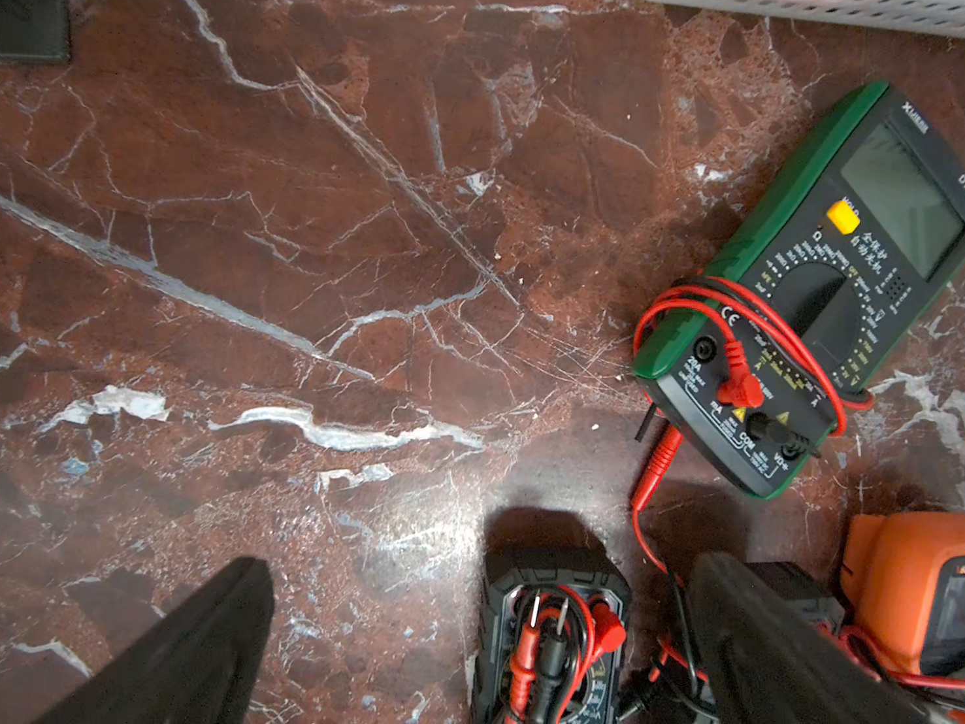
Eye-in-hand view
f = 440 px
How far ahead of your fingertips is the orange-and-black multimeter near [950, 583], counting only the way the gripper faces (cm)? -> Approx. 6.1cm
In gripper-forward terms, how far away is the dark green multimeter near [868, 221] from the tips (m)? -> Approx. 0.126m
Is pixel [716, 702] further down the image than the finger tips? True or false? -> True
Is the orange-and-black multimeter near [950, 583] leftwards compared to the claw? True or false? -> False
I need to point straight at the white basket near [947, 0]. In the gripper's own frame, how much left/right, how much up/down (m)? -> 0.186m to the right, then 0.118m up
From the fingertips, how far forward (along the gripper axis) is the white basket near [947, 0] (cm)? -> Approx. 14.8cm
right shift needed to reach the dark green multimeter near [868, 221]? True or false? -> True
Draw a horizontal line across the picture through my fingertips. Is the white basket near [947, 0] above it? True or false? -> True
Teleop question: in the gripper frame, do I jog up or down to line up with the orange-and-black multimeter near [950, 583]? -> Down
